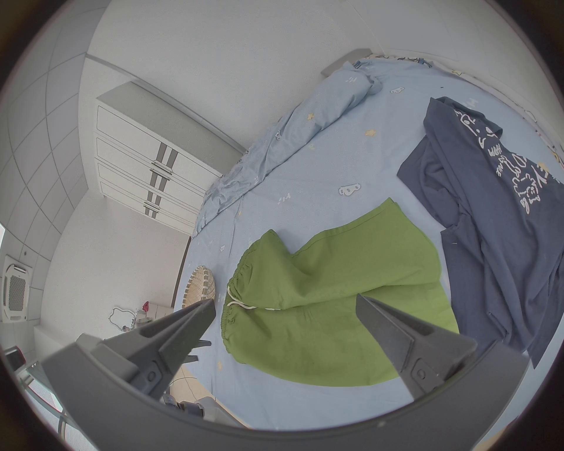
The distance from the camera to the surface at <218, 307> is 49.8 cm.
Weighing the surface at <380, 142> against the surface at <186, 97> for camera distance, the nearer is the surface at <380, 142>.
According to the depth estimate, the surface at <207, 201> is 110.5 cm from the camera.
